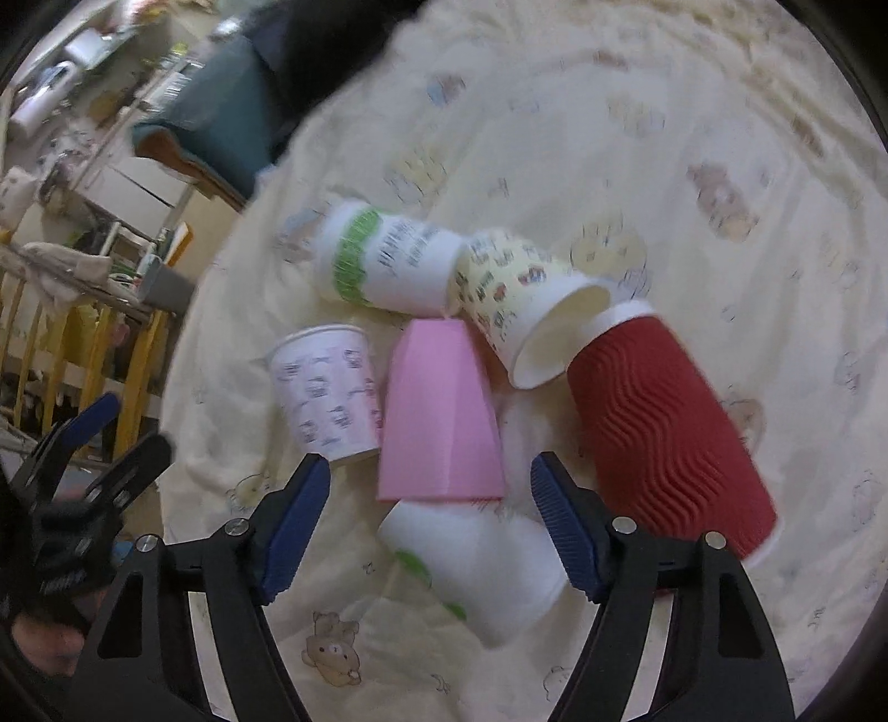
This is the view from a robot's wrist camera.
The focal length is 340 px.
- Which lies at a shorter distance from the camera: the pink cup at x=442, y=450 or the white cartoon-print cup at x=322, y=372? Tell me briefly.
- The pink cup.
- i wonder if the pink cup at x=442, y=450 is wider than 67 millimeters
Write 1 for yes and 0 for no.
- 0
